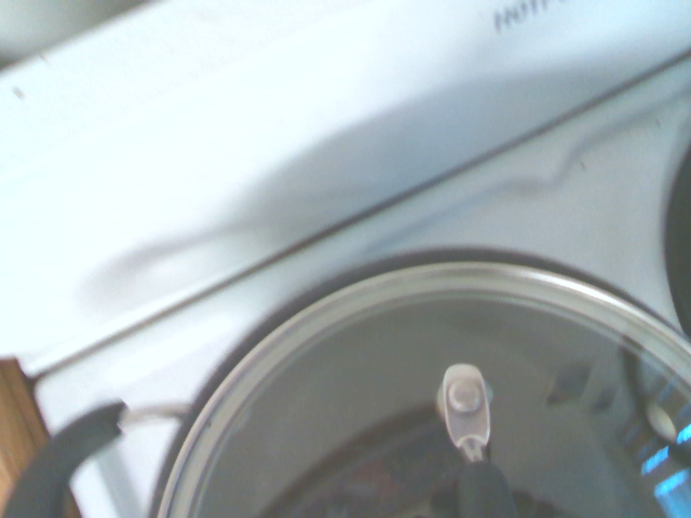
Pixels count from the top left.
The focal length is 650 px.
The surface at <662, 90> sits 33 centimetres from the camera.
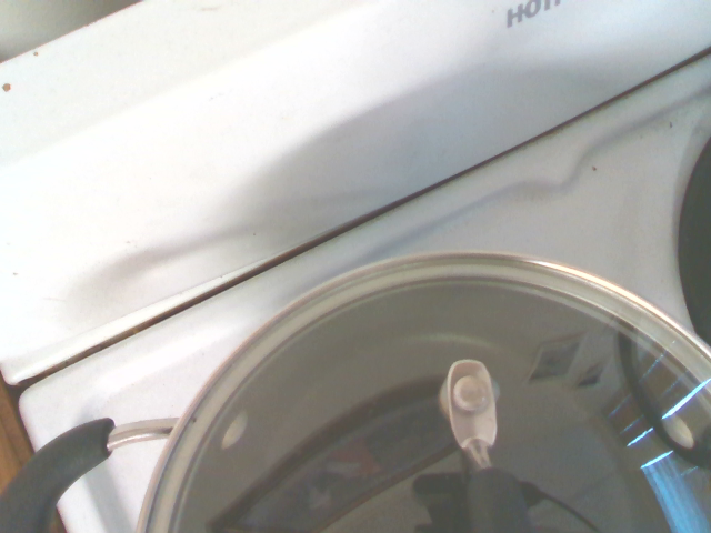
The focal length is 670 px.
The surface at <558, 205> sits 32 centimetres from the camera.
